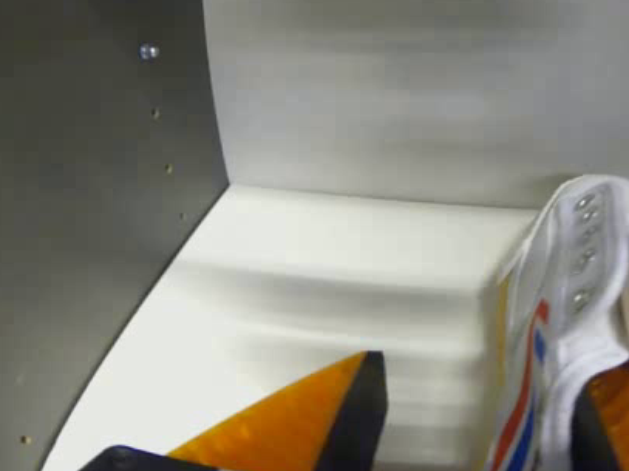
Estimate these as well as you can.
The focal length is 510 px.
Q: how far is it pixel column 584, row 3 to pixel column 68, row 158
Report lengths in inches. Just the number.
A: 9.0
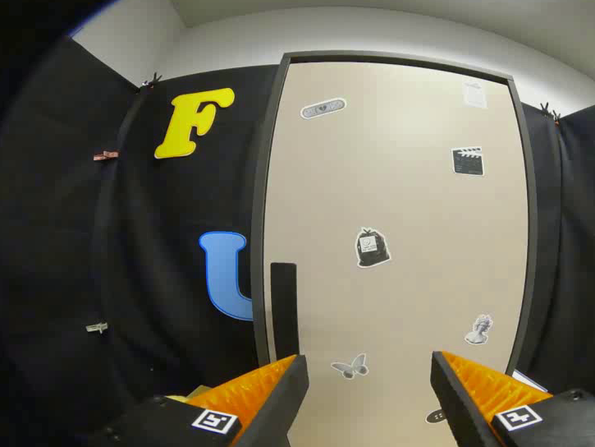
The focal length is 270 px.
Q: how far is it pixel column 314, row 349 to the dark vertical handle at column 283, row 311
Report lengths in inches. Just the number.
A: 2.7
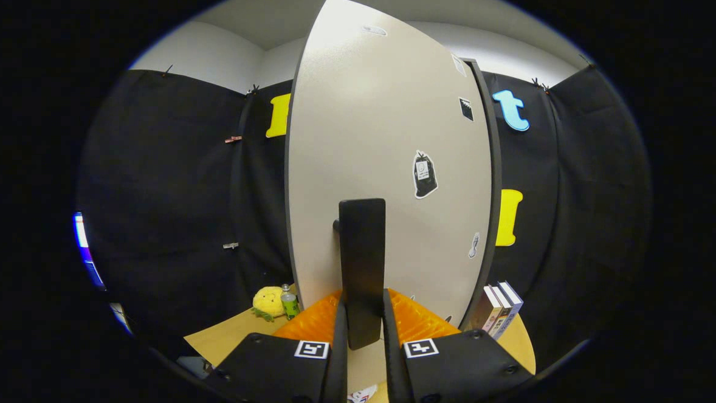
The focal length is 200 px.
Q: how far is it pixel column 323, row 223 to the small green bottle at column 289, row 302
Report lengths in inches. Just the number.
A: 24.9
